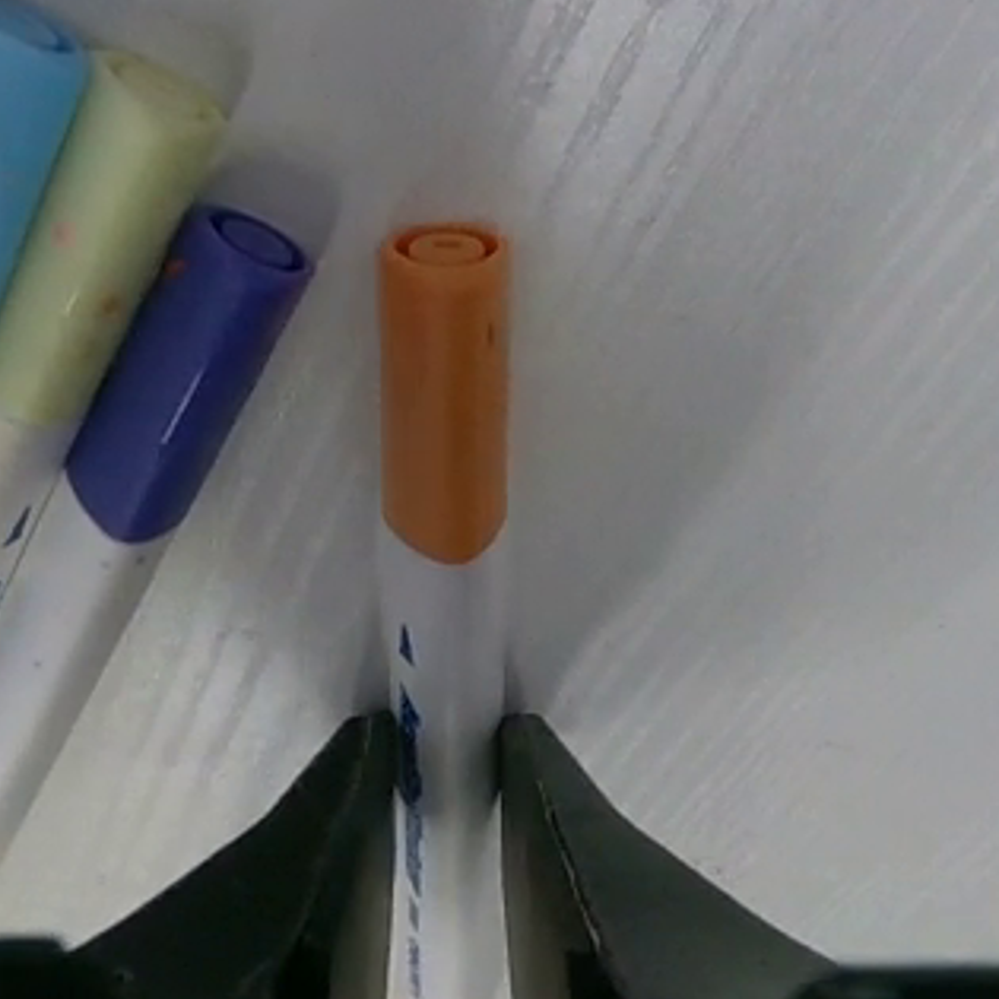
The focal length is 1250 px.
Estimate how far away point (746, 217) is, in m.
0.118
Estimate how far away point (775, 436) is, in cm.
13.2
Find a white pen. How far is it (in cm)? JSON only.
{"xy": [442, 556], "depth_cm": 12.6}
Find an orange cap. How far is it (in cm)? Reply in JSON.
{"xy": [442, 271], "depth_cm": 10.9}
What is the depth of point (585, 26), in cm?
10.6
